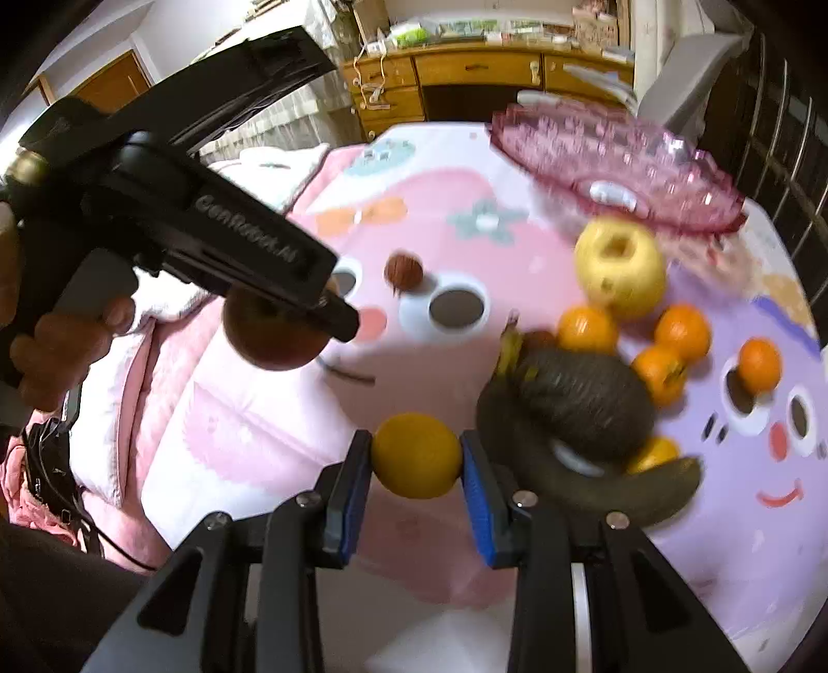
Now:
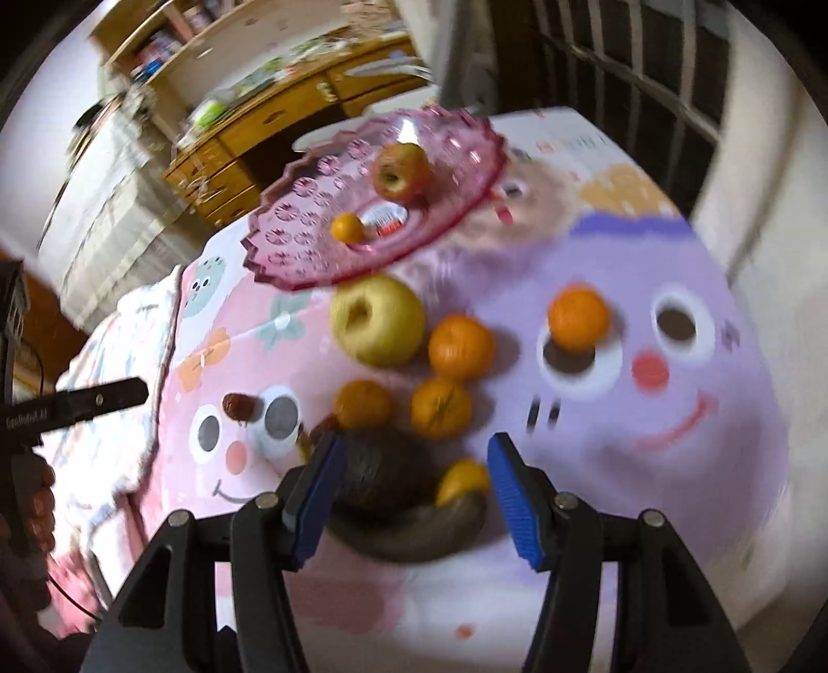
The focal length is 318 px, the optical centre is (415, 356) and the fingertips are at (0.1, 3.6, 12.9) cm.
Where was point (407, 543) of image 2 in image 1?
[606, 496]
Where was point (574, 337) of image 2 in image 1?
[758, 379]
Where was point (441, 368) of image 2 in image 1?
[671, 341]
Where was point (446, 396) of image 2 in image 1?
[680, 367]
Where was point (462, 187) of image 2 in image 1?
[689, 215]
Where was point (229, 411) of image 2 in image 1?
[393, 271]
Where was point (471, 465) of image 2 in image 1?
[668, 445]
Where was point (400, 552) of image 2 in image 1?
[593, 508]
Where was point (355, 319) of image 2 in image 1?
[609, 250]
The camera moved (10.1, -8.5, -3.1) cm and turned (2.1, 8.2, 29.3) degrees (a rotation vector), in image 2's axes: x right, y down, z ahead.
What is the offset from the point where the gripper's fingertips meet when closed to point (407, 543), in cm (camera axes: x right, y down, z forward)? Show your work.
Match in image 1: (606, 496)
Lens distortion: too large to triangulate
Depth ≈ 16.1 cm
Right of the camera ≈ -0.5 cm
Down from the camera ≈ 10.8 cm
Offset = (right, down, depth) - fingertips = (-0.5, 10.8, 16.1) - (0.1, 3.6, 12.9) = (-0.6, 7.2, 3.2) cm
Would closing now pinch that exact spot? no
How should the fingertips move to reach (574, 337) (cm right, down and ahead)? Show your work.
Match in image 1: (758, 379)
Lens distortion: too large to triangulate
Depth ≈ 18.8 cm
Right of the camera ≈ 10.4 cm
Down from the camera ≈ -1.3 cm
Offset = (right, down, depth) - fingertips = (10.4, -1.3, 18.8) - (0.1, 3.6, 12.9) = (10.3, -4.9, 5.9) cm
Would closing now pinch that exact spot? no
